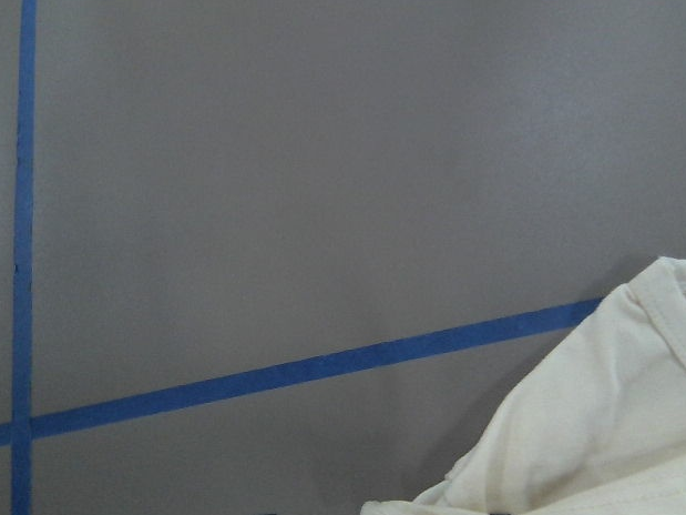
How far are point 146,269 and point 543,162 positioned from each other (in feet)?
0.659

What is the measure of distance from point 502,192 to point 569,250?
0.132 ft

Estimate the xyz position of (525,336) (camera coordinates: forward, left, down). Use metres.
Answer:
(0.225, -0.080, 0.035)

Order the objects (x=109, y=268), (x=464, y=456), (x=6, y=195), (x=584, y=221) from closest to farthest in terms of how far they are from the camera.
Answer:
(x=464, y=456) → (x=584, y=221) → (x=109, y=268) → (x=6, y=195)

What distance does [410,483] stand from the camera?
0.212m

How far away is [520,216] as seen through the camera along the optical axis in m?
0.241

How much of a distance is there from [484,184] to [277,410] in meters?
0.143

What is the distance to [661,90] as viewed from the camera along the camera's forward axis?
25.3 centimetres

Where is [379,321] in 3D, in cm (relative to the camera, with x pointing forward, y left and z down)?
(23.4, -1.7, 2.9)

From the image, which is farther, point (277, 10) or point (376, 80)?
point (277, 10)

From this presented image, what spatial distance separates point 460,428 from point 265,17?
244 mm

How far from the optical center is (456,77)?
0.269 m

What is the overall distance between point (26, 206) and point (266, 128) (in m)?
0.136

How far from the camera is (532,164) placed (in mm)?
249

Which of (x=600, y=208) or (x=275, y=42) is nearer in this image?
(x=600, y=208)

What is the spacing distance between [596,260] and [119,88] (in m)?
0.268

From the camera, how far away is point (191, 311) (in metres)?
0.247

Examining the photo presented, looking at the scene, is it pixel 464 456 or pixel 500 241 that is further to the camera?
pixel 500 241

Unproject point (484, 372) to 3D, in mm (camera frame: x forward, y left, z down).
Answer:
(222, -61, 50)

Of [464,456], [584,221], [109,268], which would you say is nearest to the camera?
[464,456]

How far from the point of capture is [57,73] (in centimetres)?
30.4

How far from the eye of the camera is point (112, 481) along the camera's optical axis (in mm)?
226

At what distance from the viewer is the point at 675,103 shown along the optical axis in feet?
0.818
